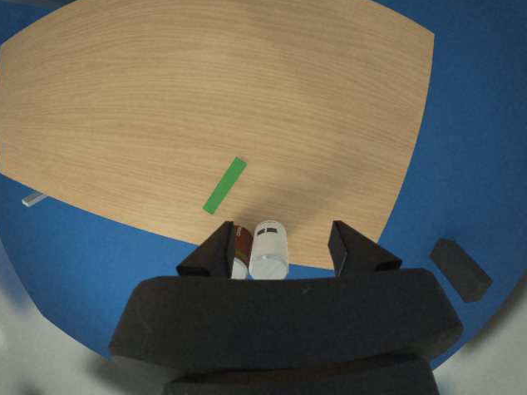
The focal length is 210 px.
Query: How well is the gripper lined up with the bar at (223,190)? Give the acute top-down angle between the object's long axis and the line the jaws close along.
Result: 55 degrees
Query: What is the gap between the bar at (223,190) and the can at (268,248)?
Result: 0.088 m
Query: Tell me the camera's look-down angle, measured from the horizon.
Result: 67 degrees
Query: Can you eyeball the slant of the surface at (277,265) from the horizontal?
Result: 1 degree
